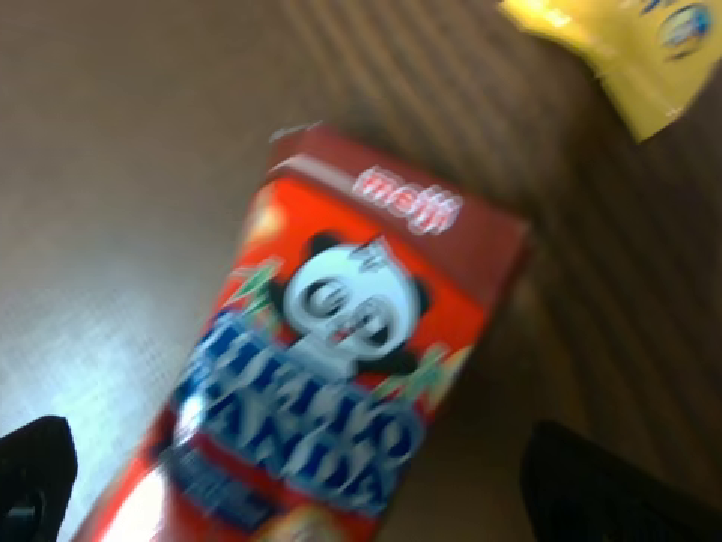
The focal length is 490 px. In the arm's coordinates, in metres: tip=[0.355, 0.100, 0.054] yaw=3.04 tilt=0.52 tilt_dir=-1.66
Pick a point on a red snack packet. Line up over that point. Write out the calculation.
Red snack packet: pixel (378, 256)
Going straight down, the gripper lands at: (290, 424)
Gap right in the picture ≈ 0.019 m
Gap up in the picture ≈ 0.038 m
Picture right, in the arm's axes = (cos(yaw), sin(yaw)) = (cos(3.04), sin(3.04)) = (-0.995, 0.101)
Picture up, in the arm's axes = (-sin(yaw), cos(yaw)) = (-0.101, -0.995)
Move = gap right · picture right + gap up · picture up = 0.019 · (-0.995, 0.101) + 0.038 · (-0.101, -0.995) = (-0.023, -0.036) m
New position = tip + move = (0.355, 0.100) + (-0.023, -0.036) = (0.332, 0.064) m
Length of the move = √((-0.023)² + (-0.036)²) = 0.043 m
Lined up before the move (within 0.02 m)? 0.043 ≥ 0.02, so no
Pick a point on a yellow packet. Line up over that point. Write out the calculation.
Yellow packet: pixel (653, 44)
Going straight down, the gripper lands at: (290, 424)
Gap right in the picture ≈ 0.103 m
Gap up in the picture ≈ 0.103 m
Picture right, in the arm's axes = (cos(yaw), sin(yaw)) = (cos(3.04), sin(3.04)) = (-0.995, 0.101)
Picture up, in the arm's axes = (-sin(yaw), cos(yaw)) = (-0.101, -0.995)
Move = gap right · picture right + gap up · picture up = 0.103 · (-0.995, 0.101) + 0.103 · (-0.101, -0.995) = (-0.113, -0.092) m
New position = tip + move = (0.355, 0.100) + (-0.113, -0.092) = (0.242, 0.008) m
Length of the move = √((-0.113)² + (-0.092)²) = 0.146 m
Lined up before the move (within 0.02 m)? 0.146 ≥ 0.02, so no
